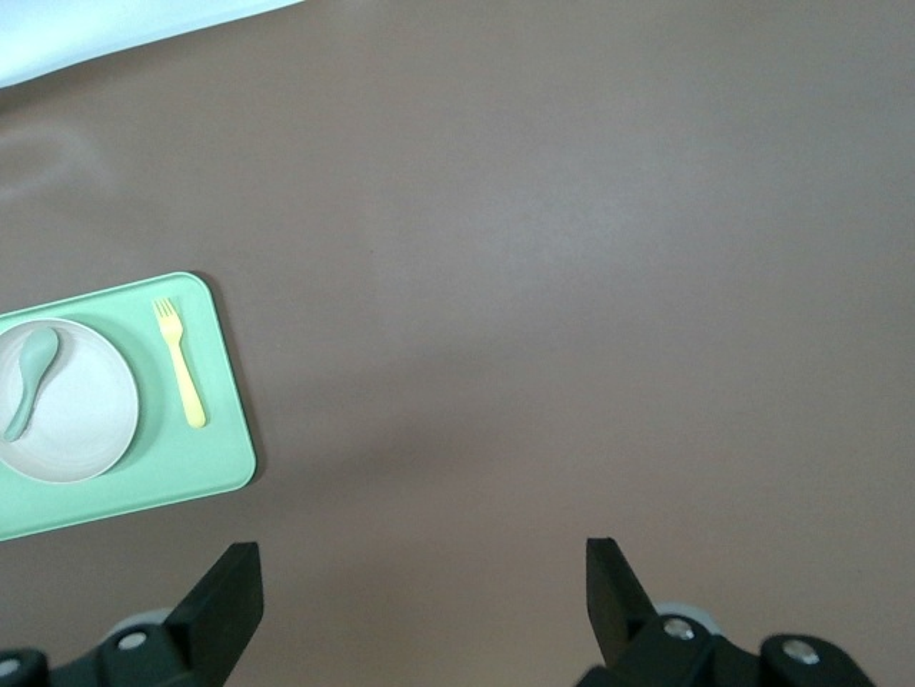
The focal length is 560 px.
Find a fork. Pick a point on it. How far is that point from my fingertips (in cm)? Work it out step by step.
Where the fingertips would meet: pixel (424, 547), depth ≈ 16.4 cm
Fork: pixel (169, 322), depth ≈ 64.5 cm
Ahead = object depth − fingertip depth = 64.5 − 16.4 = 48.1 cm
Right of the fingertips ≈ -33.1 cm
Down from the fingertips ≈ -8.7 cm
Straight-line distance = √(ahead² + right² + down²) = √(48.1² + (-33.1)² + (-8.7)²) = 59.0 cm
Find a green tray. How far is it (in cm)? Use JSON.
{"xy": [173, 464], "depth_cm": 66.5}
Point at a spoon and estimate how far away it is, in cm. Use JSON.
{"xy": [39, 349], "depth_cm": 64.4}
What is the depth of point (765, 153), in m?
0.605
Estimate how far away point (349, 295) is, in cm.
64.0
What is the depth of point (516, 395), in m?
0.645
